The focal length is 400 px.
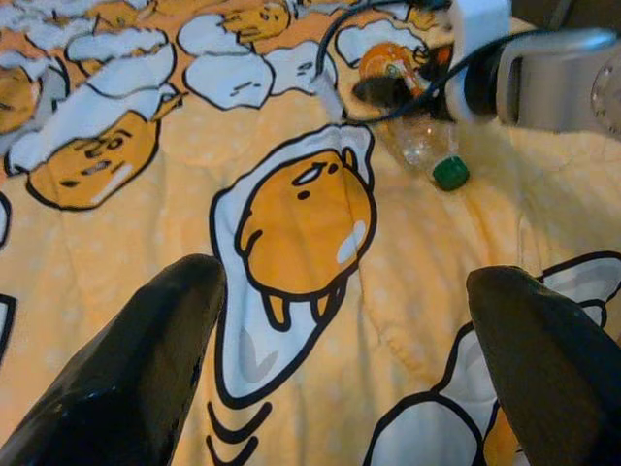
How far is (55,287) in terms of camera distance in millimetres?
271

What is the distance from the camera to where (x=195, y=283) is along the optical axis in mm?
85

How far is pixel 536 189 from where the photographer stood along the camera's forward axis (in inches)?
13.66

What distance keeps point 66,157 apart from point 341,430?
340 mm

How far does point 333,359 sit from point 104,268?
17.4cm

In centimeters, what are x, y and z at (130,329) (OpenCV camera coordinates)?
(-3.0, 1.6, 6.5)

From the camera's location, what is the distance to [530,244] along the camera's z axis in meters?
0.32

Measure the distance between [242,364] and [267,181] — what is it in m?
0.16

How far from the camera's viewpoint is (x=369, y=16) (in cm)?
56.6

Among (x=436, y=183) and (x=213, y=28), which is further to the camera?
(x=213, y=28)

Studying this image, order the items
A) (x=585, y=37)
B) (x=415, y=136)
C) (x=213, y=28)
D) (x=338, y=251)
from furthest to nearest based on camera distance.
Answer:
(x=213, y=28)
(x=415, y=136)
(x=338, y=251)
(x=585, y=37)

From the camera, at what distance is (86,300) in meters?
0.27

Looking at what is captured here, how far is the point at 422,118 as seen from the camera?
14.10 inches

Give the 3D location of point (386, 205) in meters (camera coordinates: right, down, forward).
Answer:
(0.061, -0.024, 0.333)

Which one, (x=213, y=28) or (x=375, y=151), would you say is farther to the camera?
(x=213, y=28)

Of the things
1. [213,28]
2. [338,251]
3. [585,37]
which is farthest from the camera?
[213,28]

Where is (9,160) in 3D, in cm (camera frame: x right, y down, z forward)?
(-28.6, -6.9, 36.8)

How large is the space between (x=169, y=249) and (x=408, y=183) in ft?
0.68

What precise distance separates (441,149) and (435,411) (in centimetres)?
22.3

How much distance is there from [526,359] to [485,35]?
267mm

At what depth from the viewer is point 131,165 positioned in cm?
35.8

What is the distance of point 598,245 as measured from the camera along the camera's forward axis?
0.33 meters
